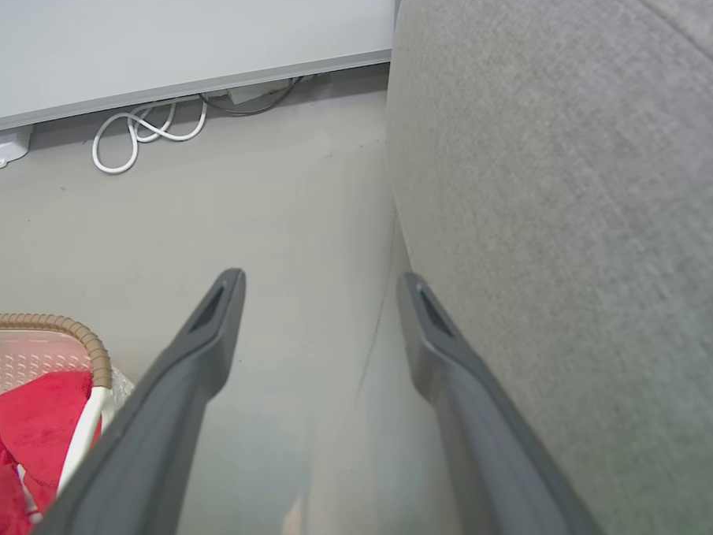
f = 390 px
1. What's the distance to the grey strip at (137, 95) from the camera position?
56.8 cm
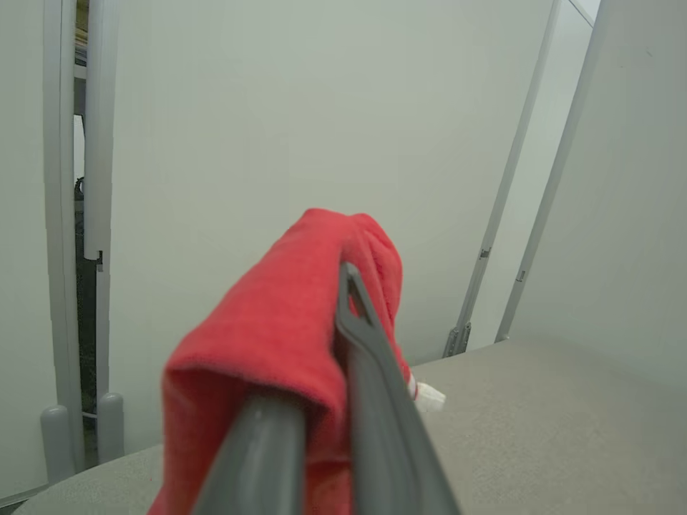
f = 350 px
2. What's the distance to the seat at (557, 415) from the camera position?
55.6 cm
